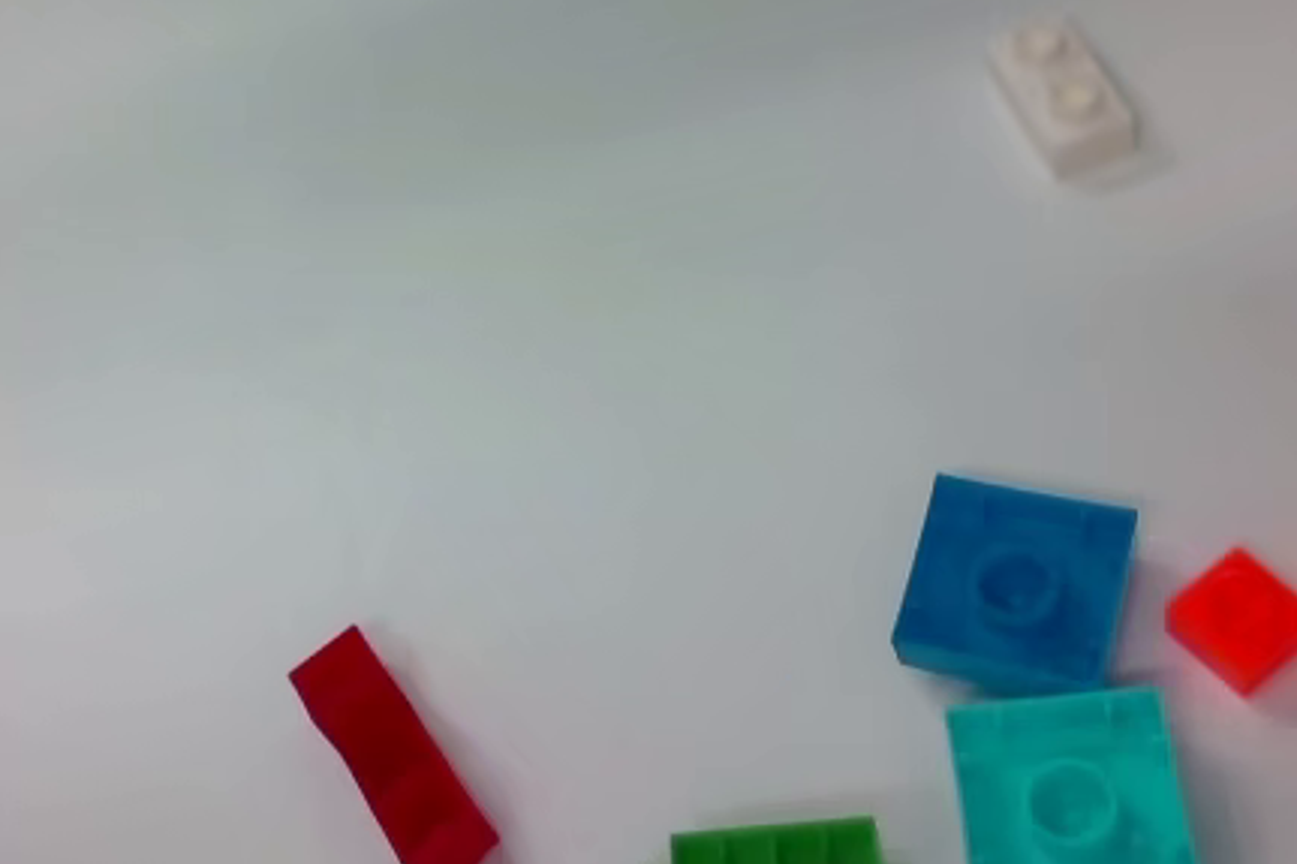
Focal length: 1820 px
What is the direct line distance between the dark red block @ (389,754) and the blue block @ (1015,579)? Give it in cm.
I get 10.8 cm.
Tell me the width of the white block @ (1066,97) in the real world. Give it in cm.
Close to 1.9 cm.
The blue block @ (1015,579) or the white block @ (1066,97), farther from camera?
That's the white block.
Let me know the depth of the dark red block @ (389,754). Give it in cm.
Approximately 31.4 cm.
